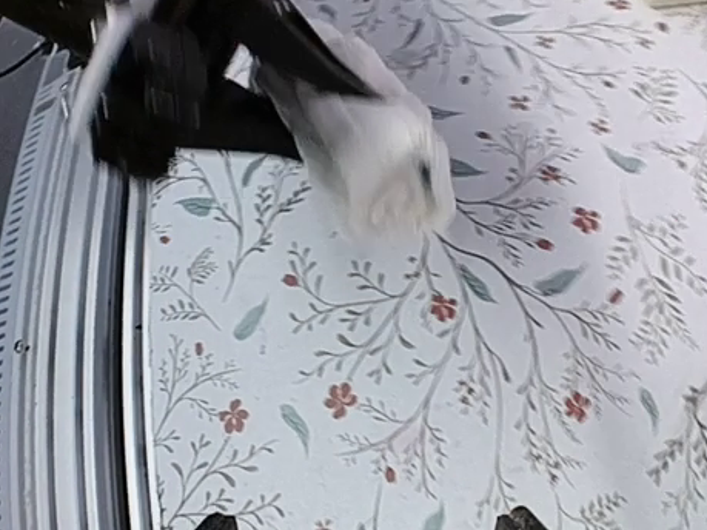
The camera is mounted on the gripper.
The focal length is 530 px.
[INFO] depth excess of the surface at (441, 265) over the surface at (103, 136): 7 inches
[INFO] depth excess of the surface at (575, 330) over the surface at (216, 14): 3 inches
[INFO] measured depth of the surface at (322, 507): 10 inches
